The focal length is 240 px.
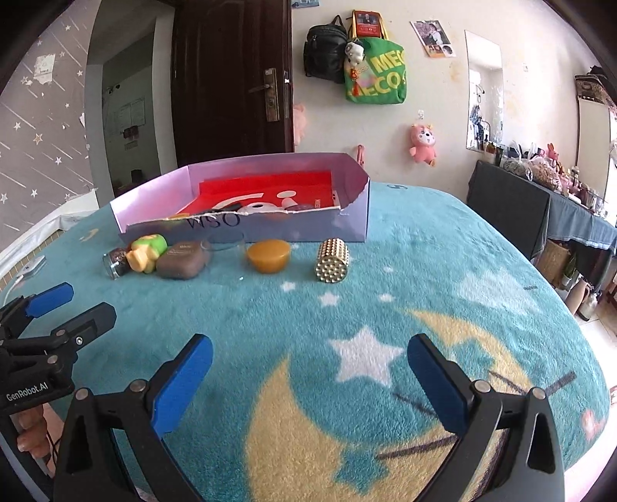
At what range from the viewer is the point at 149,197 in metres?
0.290

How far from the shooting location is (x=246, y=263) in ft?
0.685

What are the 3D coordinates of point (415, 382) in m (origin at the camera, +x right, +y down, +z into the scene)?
(0.056, 0.060, 0.106)

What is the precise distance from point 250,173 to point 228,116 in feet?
2.711

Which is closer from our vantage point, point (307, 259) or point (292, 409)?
point (292, 409)

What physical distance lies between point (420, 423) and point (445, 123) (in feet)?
4.901

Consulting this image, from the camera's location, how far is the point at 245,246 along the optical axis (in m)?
0.235

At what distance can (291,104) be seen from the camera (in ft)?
2.793

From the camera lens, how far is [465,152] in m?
1.081

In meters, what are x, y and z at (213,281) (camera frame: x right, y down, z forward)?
(-0.080, 0.011, 0.187)

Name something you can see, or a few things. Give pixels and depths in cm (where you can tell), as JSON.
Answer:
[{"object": "yellow-green toy", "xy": [149, 251], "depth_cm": 18.8}, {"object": "gold studded cylinder", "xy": [332, 261], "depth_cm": 17.3}, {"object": "dark table", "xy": [540, 205]}, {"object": "brown case", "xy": [181, 261], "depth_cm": 18.4}, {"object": "amber puck", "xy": [268, 255], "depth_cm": 18.9}, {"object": "clear glass", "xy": [228, 243]}]

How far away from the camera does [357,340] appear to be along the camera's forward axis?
13.4 cm

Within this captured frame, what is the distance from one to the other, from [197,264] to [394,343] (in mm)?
166

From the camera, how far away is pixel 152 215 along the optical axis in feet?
0.997

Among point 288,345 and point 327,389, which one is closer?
point 327,389

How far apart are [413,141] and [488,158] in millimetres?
525

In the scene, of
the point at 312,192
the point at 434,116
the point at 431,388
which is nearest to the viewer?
the point at 431,388

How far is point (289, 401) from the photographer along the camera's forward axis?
4.04 inches
